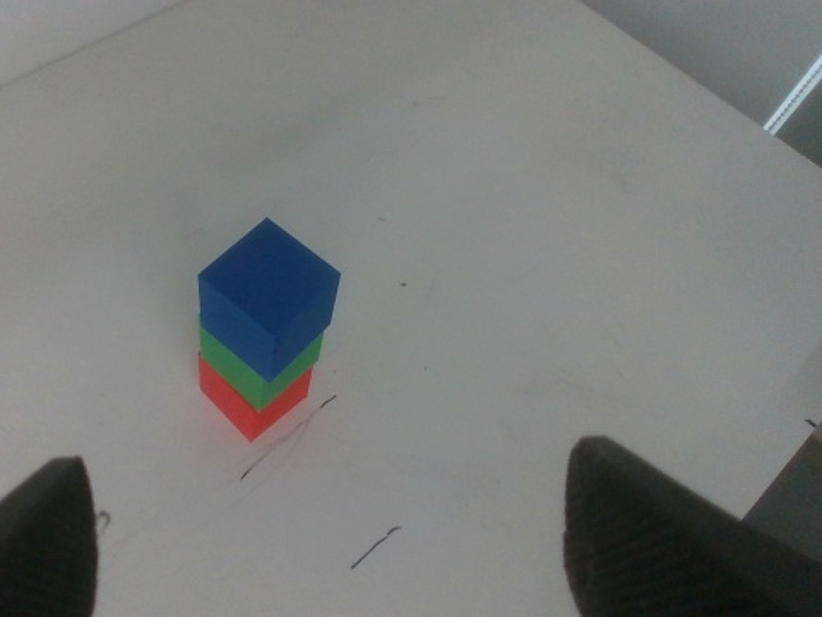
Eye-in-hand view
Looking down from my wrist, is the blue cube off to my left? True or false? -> True.
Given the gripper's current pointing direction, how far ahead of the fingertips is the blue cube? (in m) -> 0.266 metres.
